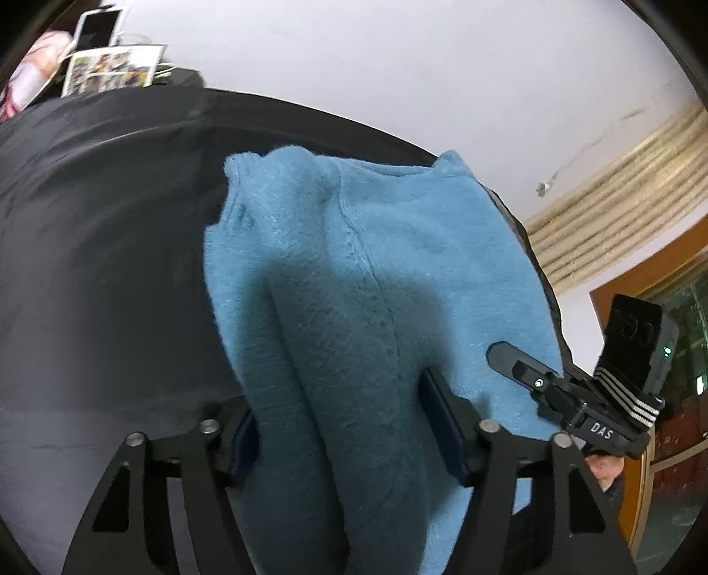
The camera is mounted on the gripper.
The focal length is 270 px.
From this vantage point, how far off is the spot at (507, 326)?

~140 mm

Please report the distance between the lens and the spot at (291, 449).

~86 mm

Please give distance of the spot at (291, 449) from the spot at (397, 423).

~39 mm

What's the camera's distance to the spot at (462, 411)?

~83 mm

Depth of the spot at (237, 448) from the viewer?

~67 mm

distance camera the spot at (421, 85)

~585 mm

